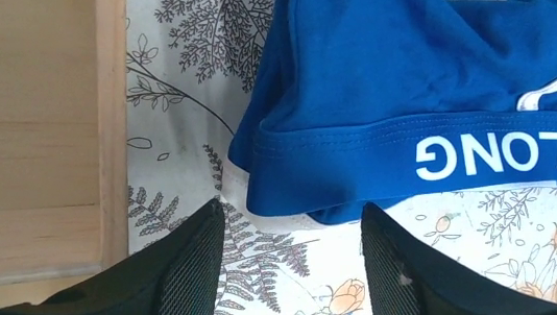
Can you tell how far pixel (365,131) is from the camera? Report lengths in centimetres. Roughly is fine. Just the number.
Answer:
14
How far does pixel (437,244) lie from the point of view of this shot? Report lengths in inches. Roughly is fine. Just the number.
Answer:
8
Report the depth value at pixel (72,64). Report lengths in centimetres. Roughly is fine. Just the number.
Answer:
14
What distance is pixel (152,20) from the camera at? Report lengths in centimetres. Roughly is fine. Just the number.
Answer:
15
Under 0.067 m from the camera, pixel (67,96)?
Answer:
no
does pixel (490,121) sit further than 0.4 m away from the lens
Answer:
no
